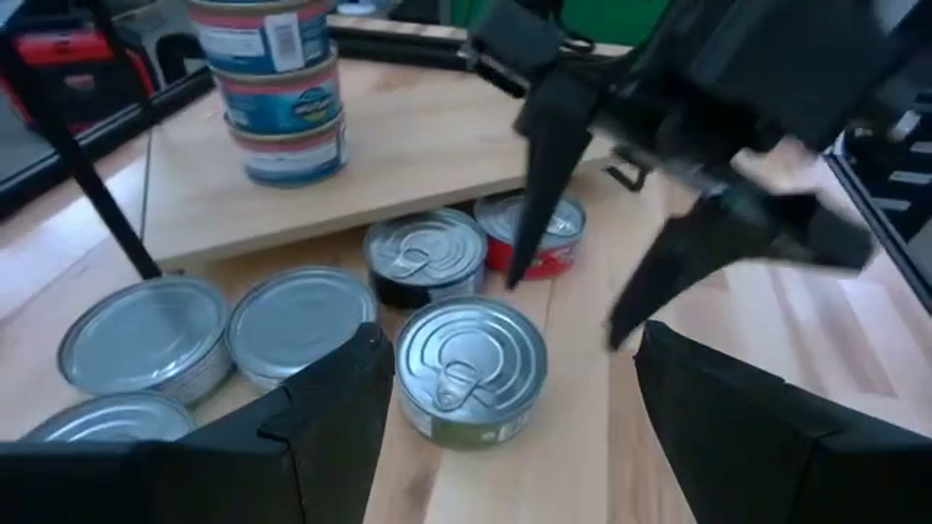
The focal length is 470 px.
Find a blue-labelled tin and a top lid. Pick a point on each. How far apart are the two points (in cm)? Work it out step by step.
Blue-labelled tin: at (264, 38), depth ≈ 27.0 cm
Top lid: at (302, 312), depth ≈ 28.4 cm
Difference in the image plane ≈ 16.0 cm
Depth difference = 28.4 − 27.0 = 1.4 cm
Straight-line distance = √(difference in the image plane² + depth difference²) = √(16.0² + 1.4²) = 16.1 cm
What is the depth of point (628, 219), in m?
0.419
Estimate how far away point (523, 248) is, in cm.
20.6
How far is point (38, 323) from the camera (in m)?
0.309
